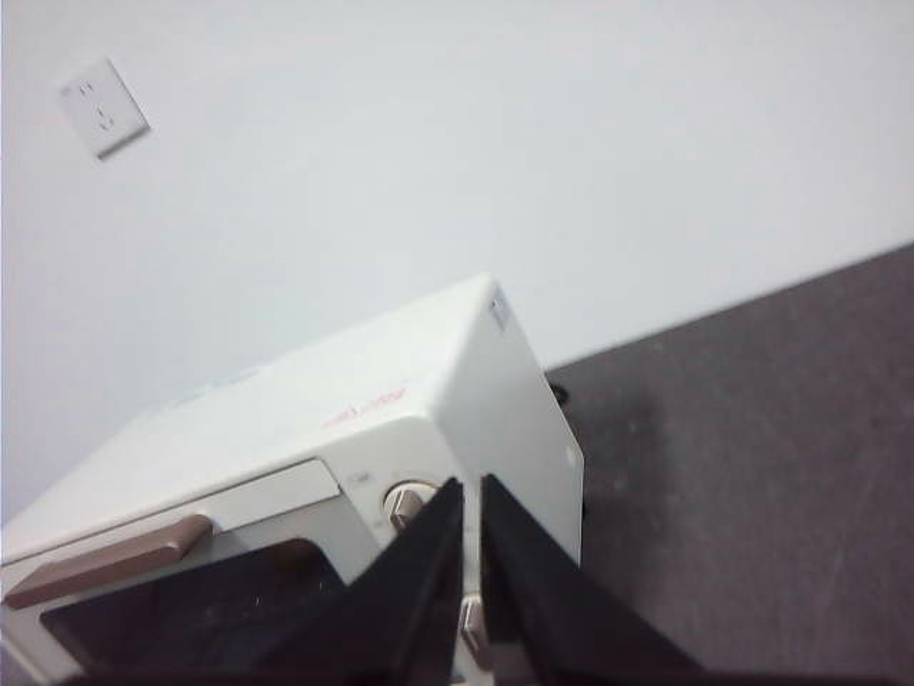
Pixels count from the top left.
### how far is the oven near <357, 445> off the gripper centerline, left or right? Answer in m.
0.053 meters left, approximately.

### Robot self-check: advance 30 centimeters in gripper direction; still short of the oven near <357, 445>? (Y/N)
N

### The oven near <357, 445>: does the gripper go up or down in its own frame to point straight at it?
The gripper should go down.

